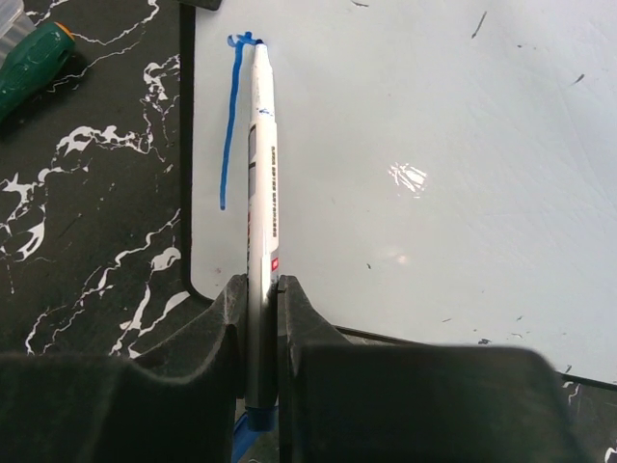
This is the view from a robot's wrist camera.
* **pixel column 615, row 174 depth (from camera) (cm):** 16.9
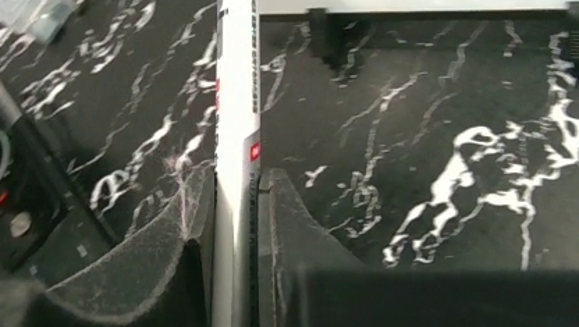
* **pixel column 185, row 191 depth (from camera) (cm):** 12.8
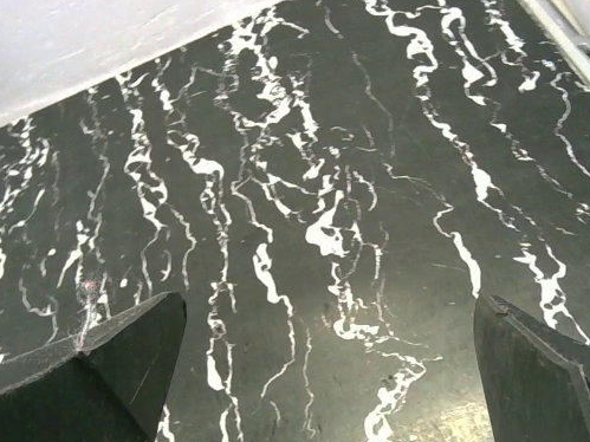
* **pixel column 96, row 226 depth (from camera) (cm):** 47.9
